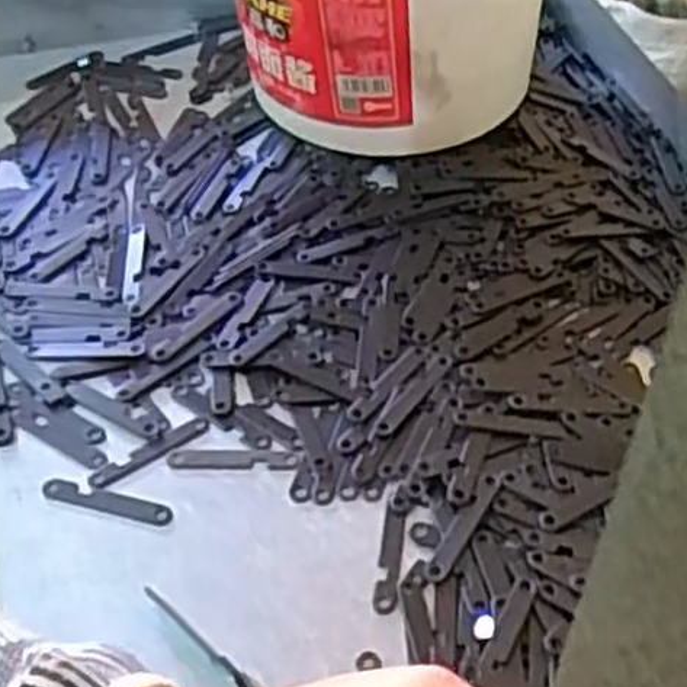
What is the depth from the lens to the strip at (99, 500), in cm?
41.0
